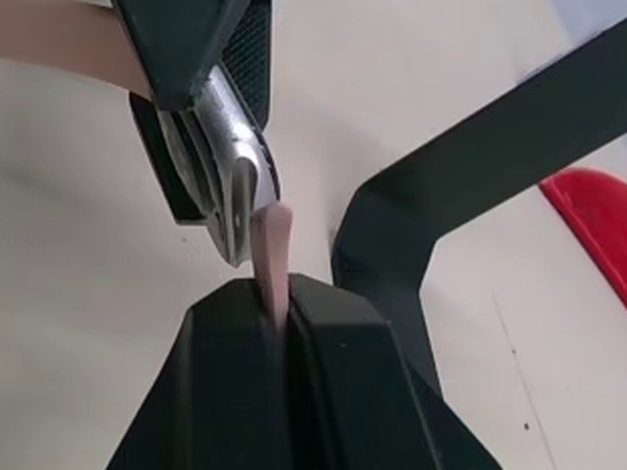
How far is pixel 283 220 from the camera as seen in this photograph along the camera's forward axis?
9.4 centimetres

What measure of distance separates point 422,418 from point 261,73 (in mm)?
122

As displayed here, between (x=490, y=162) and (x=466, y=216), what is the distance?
33 mm

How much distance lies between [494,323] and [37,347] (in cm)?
25.2

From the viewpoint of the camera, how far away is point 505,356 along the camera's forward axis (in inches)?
14.86

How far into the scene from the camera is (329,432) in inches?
2.63

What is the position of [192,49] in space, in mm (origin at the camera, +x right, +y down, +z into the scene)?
(-16, -25, 106)

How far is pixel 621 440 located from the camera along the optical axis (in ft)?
1.408

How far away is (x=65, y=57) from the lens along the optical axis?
0.122m

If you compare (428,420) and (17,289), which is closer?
(428,420)

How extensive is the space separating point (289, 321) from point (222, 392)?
0.052 ft

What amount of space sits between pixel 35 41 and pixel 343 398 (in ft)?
0.277

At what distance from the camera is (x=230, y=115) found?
11.2cm

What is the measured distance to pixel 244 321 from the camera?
7.7cm

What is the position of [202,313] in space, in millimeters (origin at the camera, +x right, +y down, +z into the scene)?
(-11, 8, 79)

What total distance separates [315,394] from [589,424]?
1.218ft

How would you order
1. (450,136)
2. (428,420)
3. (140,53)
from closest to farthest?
(428,420), (140,53), (450,136)

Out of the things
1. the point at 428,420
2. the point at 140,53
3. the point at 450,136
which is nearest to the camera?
the point at 428,420

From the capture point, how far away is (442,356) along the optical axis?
336mm

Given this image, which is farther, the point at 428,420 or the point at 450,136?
the point at 450,136

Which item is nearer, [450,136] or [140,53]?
[140,53]

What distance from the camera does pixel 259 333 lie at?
0.248ft

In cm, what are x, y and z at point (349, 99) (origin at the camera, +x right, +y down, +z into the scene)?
(1.6, -6.5, 39.0)
